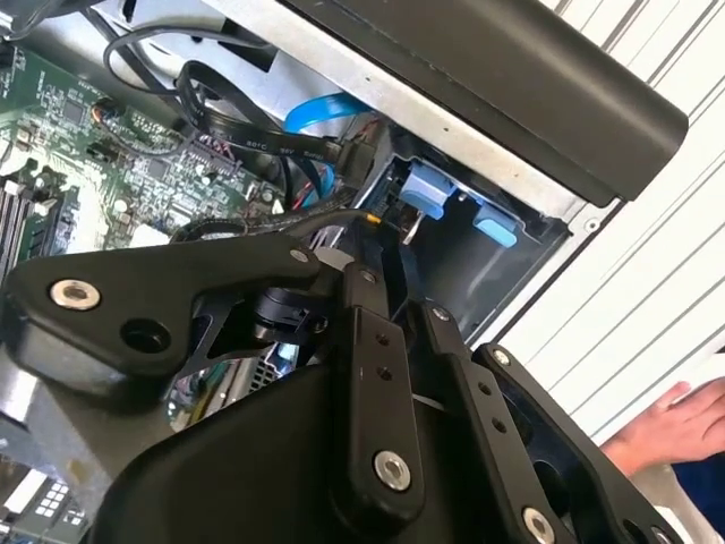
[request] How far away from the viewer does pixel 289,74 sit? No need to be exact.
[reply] 197 millimetres
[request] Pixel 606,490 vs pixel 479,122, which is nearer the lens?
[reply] pixel 606,490
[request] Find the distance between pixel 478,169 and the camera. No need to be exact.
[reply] 144 millimetres
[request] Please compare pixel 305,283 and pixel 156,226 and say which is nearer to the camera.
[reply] pixel 305,283
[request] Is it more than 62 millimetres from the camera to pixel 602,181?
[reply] yes
